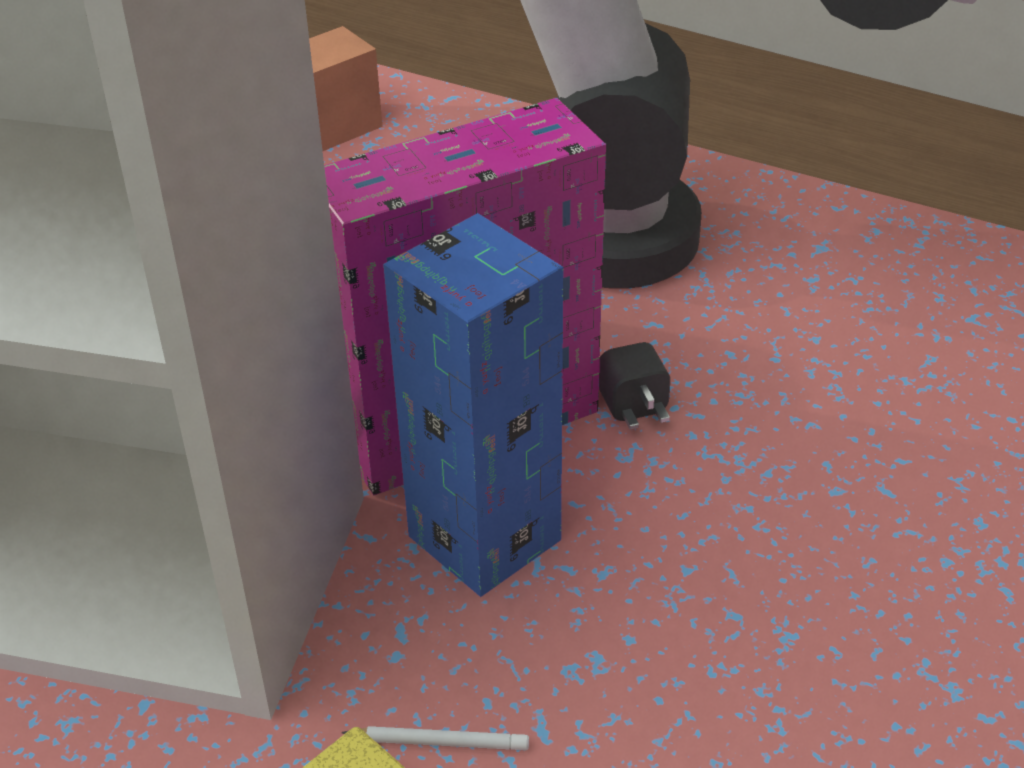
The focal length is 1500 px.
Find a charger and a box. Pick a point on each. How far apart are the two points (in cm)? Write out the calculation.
Charger: pixel (634, 383), depth ~ 99.7 cm
Box: pixel (479, 398), depth ~ 80.1 cm
Offset in the image plane ~ 9.9 cm
Depth offset = 99.7 - 80.1 = 19.6 cm
Total distance = sqrt(offset in the image plane**2 + depth offset**2) = sqrt(9.9**2 + 19.6**2) = 22.0 cm
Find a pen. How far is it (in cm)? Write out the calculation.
Pixel: (447, 738)
Edges: (367, 733), (528, 742)
Span in pixels = sqrt((528 - 367)**2 + (742 - 733)**2) = 161 px
True span ~ 8.9 cm
Distance = focal length * true span / span in pixels = 1500 * 8.9 / 161 = 82.9 cm
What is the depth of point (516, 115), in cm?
90.6
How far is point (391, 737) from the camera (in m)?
0.82
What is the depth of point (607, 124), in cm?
104.2
